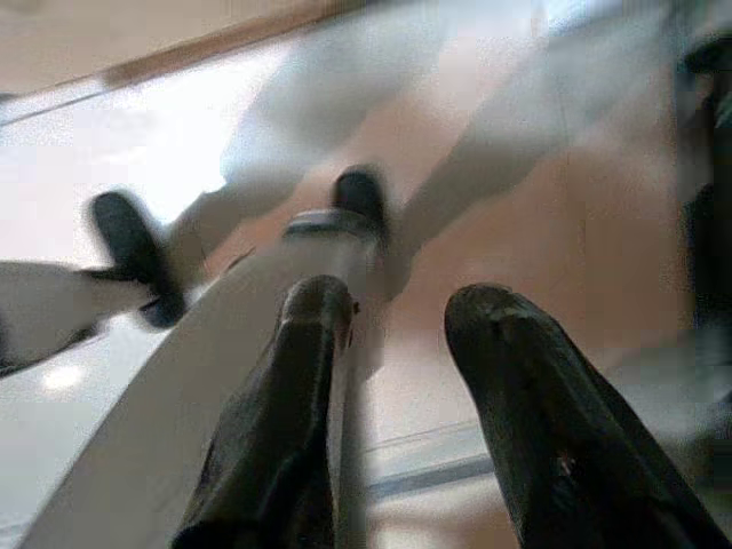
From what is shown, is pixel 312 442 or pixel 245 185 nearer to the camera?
pixel 312 442

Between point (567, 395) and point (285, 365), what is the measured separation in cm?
4.1

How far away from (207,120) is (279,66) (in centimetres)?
10.8

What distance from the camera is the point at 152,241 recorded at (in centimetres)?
60.0

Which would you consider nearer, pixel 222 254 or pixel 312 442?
pixel 312 442

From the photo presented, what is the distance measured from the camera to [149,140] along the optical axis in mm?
558

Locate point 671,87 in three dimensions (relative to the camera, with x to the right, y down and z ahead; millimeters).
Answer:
(358, -213, 541)

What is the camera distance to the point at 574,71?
54.1 centimetres

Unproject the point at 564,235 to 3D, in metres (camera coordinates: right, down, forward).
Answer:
(0.253, -0.044, 0.591)

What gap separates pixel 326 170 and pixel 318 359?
0.53 meters

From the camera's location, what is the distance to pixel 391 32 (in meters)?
0.53

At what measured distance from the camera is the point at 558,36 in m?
0.53

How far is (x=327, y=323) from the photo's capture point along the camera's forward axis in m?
0.08

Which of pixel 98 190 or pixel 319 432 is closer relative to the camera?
pixel 319 432

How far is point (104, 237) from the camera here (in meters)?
0.59

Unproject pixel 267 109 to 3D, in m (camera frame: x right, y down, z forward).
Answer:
(-0.118, -0.191, 0.552)

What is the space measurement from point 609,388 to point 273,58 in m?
0.56

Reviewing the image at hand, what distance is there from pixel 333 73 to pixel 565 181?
1.027 feet

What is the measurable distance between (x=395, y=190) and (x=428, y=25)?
192mm

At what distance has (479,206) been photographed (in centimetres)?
58.7

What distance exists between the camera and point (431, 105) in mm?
554
